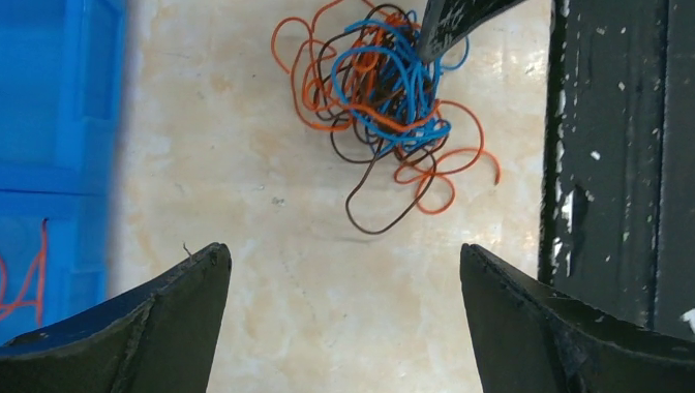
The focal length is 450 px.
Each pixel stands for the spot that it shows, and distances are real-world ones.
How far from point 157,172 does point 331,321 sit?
5.77 inches

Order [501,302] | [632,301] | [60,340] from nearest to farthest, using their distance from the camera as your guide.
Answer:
[60,340]
[501,302]
[632,301]

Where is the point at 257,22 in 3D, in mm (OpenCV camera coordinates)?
(-58, -112, 287)

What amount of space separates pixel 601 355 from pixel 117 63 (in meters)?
0.28

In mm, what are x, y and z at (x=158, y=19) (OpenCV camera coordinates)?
(-123, -116, 288)

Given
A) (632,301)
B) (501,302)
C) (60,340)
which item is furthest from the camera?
(632,301)

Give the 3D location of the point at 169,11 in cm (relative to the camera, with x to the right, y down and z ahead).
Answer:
(-11.6, -12.0, 28.8)

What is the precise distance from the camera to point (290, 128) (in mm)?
285

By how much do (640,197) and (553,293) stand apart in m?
0.22

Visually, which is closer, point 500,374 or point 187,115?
point 500,374

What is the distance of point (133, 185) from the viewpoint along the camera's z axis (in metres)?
0.29

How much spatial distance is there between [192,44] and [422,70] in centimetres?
15.4

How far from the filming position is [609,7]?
0.916 ft

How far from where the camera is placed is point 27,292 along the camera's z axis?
0.930 ft

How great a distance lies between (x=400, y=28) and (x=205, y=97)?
0.14m

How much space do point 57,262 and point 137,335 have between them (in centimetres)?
18.5

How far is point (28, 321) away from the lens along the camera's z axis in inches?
11.15

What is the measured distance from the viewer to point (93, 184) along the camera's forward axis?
246 mm

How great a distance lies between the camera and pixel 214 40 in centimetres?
28.7

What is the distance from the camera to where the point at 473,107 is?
11.12 inches

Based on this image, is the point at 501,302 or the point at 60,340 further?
the point at 501,302

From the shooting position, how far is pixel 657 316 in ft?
0.89
